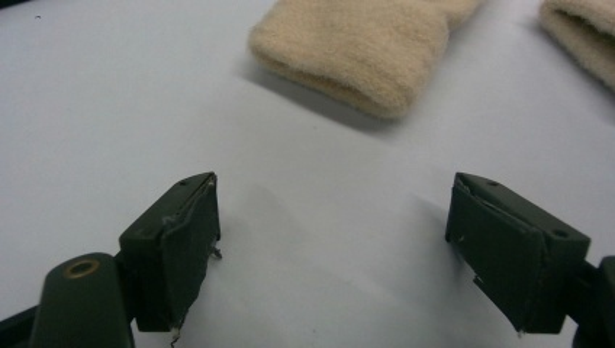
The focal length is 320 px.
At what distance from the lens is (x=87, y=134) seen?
0.410 feet

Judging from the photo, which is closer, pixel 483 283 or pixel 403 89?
pixel 483 283

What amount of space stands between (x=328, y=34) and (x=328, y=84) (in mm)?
19

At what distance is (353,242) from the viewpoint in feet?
0.343

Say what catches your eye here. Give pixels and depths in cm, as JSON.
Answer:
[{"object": "white mat", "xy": [109, 109], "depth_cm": 13.1}]

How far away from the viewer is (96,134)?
0.410ft

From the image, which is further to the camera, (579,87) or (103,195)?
(579,87)

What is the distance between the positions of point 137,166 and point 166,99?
33 millimetres

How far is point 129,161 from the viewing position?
4.68 inches

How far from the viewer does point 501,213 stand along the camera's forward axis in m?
0.070

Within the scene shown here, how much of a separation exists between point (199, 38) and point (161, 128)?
0.055 meters

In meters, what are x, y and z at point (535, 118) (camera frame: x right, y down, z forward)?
(0.097, -0.023, 0.132)

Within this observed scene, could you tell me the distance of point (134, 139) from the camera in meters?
0.124

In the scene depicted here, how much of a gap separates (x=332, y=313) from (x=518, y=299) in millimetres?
49

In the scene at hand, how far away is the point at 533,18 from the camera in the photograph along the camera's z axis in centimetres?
16.5

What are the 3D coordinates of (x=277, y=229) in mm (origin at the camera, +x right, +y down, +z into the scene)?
(-10, 19, 106)

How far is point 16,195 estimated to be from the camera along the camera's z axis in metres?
0.112

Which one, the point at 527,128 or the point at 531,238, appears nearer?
the point at 531,238
